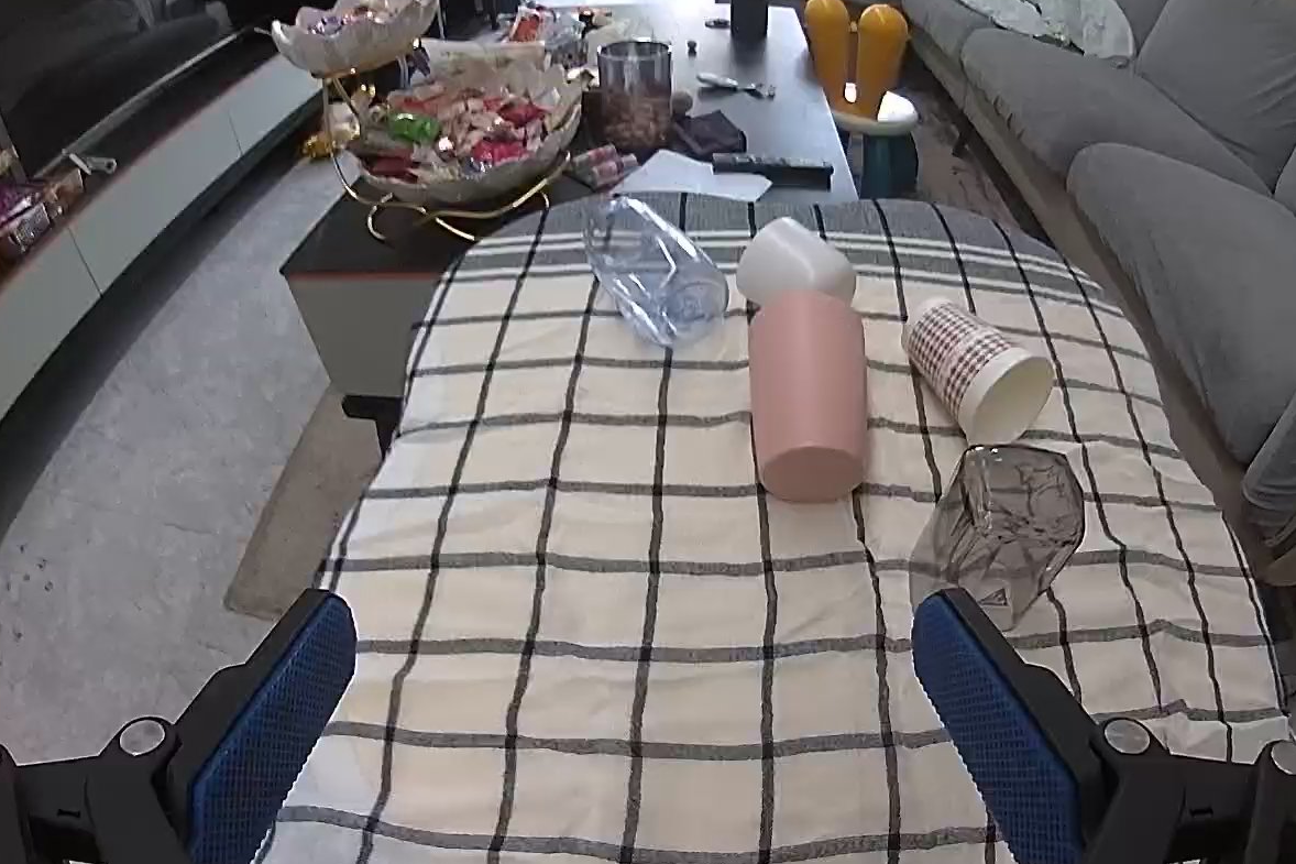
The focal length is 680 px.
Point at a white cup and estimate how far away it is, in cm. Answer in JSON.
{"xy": [784, 259], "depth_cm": 44.4}
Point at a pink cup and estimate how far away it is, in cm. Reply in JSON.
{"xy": [809, 363], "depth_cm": 36.6}
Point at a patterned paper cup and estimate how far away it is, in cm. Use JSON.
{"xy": [992, 383], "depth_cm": 35.1}
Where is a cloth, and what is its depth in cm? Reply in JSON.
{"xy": [540, 845], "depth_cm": 24.9}
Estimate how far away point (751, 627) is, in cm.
32.4
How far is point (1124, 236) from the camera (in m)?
0.844
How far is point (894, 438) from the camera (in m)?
0.405
